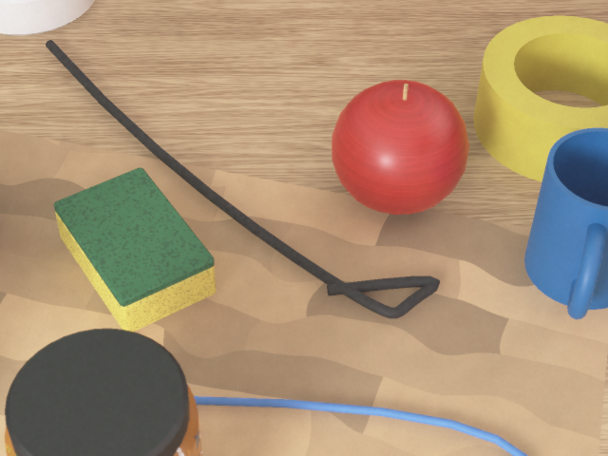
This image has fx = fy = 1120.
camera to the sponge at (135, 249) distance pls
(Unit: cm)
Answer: 62.7 centimetres
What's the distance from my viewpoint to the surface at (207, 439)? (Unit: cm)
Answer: 57.7 centimetres
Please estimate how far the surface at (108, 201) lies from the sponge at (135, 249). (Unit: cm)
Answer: 4.2 centimetres
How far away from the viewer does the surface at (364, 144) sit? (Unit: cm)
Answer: 64.4 centimetres
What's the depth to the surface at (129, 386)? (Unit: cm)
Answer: 45.7 centimetres
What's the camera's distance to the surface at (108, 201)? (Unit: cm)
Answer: 65.3 centimetres
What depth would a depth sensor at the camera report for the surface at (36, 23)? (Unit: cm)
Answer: 80.4 centimetres
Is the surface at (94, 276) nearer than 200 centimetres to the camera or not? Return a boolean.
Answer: true
